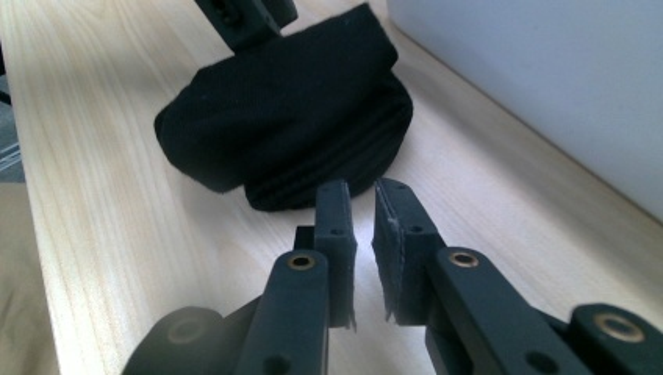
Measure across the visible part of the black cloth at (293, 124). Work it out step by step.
Physical span ~ 9.7 cm
Endpoints: (180, 169), (398, 84)
Span in the image = sqrt((398 - 180)**2 + (169 - 84)**2) = 234 px
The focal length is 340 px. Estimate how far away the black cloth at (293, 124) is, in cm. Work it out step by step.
Distance from the camera = focal length * physical span / span in the image = 340 * 9.7 / 234 = 14.1 cm
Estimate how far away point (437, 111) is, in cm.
16.8
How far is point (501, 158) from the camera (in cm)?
15.0
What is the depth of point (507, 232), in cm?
13.3
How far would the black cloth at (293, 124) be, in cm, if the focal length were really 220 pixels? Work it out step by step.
Distance from the camera = focal length * physical span / span in the image = 220 * 9.7 / 234 = 9.1 cm
